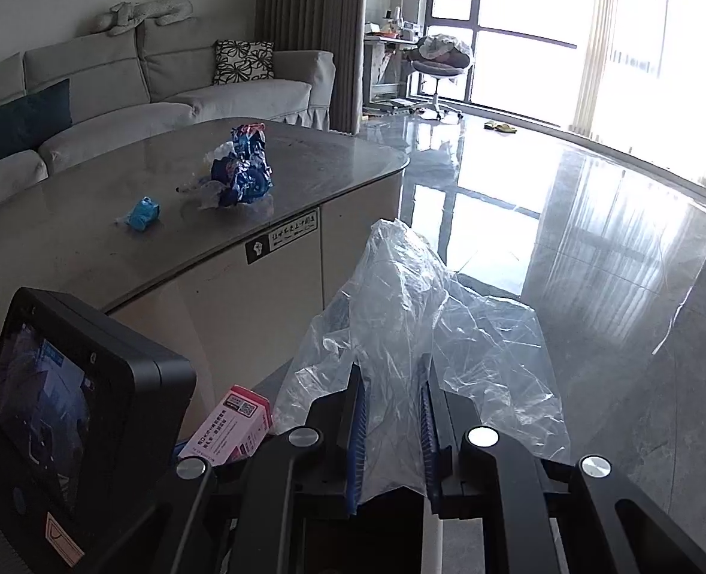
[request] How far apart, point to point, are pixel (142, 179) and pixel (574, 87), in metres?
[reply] about 3.67m
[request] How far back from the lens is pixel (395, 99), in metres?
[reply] about 3.35m
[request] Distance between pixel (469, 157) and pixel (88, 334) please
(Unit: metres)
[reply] about 2.27m
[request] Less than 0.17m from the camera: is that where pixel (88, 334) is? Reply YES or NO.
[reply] YES
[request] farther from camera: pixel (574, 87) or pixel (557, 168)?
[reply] pixel (574, 87)
